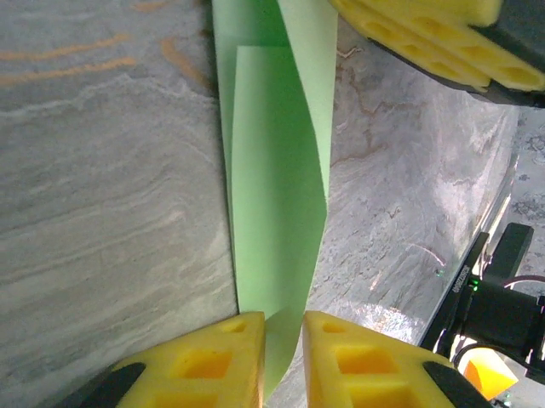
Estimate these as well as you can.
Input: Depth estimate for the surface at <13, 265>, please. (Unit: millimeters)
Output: 49 millimeters.
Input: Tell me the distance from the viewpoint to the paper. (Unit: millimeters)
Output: 85 millimeters.
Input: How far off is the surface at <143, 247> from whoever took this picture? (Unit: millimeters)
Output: 65 millimeters.
